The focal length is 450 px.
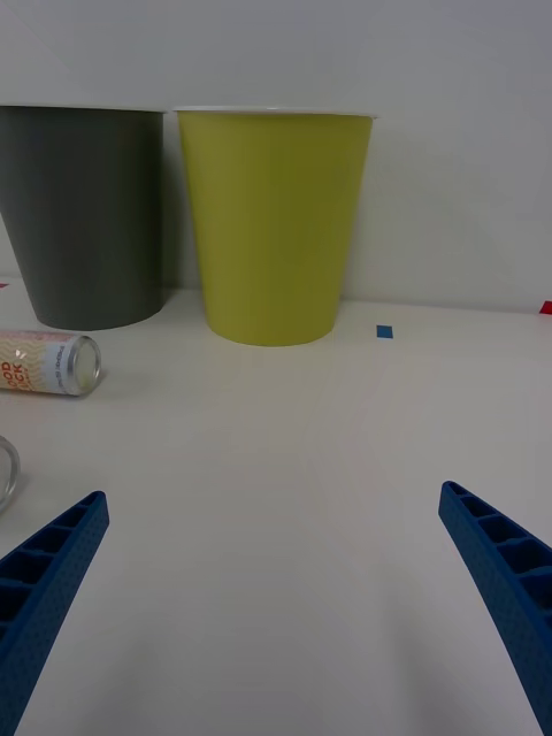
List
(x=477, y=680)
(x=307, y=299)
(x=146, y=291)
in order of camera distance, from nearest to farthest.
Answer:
(x=477, y=680), (x=307, y=299), (x=146, y=291)

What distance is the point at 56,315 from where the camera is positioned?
52.0cm

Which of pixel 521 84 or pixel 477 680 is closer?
pixel 477 680

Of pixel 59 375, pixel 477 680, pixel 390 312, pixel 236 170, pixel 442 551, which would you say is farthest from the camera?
pixel 390 312

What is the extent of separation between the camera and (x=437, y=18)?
477 mm

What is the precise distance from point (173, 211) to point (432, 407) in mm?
427

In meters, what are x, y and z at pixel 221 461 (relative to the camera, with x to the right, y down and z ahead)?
(-0.039, 0.067, 0.328)

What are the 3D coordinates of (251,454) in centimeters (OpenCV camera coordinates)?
(-1.7, 6.4, 33.6)

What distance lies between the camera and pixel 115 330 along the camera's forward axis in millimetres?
527

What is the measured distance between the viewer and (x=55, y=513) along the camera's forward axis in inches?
10.99

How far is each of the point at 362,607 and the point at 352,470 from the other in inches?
4.17

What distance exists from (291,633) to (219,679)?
1.54 inches

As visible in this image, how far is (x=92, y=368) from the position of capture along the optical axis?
16.07 inches

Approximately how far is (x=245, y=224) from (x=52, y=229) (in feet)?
0.656

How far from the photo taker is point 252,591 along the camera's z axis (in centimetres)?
23.7

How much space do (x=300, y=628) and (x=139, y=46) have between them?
2.002ft

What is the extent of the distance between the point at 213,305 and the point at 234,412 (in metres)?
0.170

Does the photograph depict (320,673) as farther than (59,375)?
No

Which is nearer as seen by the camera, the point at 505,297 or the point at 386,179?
the point at 386,179

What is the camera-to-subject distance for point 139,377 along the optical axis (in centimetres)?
43.3

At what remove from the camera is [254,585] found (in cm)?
24.0

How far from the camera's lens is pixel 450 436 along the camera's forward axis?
0.364 meters

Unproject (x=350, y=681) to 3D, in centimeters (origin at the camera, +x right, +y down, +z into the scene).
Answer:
(3.4, 13.9, 19.9)
